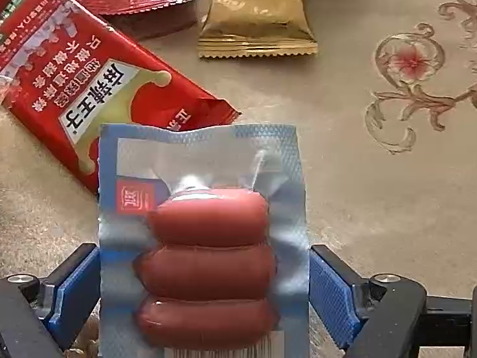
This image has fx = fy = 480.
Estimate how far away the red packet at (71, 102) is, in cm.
19.9
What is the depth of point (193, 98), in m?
0.184
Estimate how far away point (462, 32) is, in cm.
20.6
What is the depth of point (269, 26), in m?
0.203
